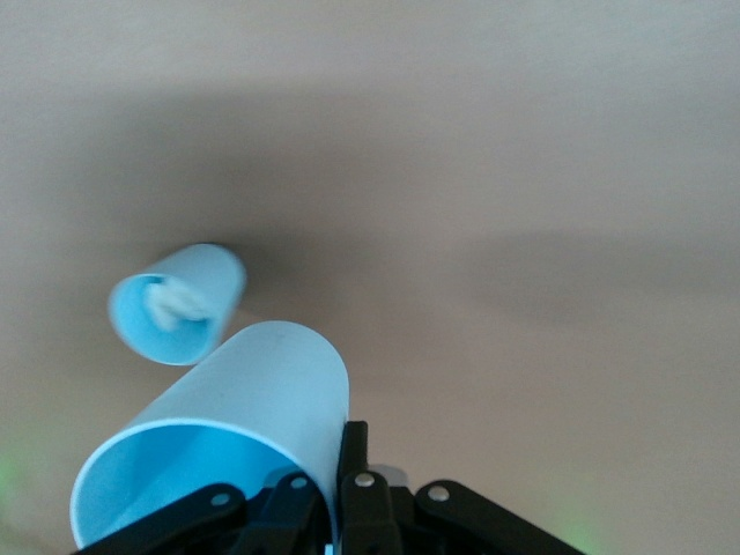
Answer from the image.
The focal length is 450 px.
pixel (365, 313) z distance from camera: 39 centimetres
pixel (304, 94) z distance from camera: 31 centimetres
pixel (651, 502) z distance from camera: 45 centimetres
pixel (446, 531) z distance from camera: 10 centimetres
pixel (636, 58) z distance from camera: 28 centimetres
